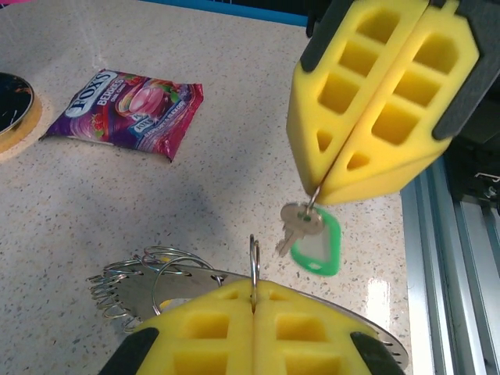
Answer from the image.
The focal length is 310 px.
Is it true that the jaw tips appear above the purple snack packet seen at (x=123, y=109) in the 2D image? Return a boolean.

false

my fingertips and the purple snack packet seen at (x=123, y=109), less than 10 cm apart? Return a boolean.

false

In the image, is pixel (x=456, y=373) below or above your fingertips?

below

